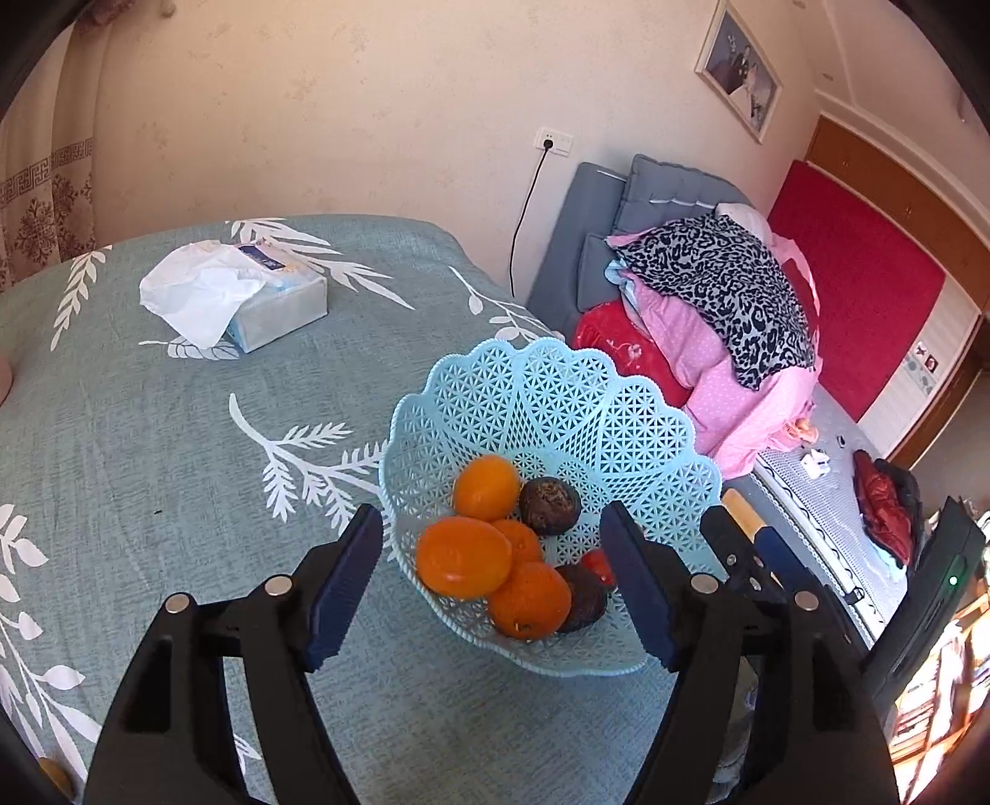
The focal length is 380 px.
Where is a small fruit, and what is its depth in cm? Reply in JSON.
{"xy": [531, 605], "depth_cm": 14.8}
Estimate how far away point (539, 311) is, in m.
1.678
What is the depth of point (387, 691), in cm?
14.3
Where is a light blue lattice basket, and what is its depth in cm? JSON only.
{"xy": [555, 409], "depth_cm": 28.1}
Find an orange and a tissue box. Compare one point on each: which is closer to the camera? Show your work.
Orange: pixel (462, 555), depth ~ 14.6 cm
Tissue box: pixel (276, 311), depth ~ 26.5 cm
Compare the depths: 14.6 < 26.5
Answer: orange
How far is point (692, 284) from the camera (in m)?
1.168
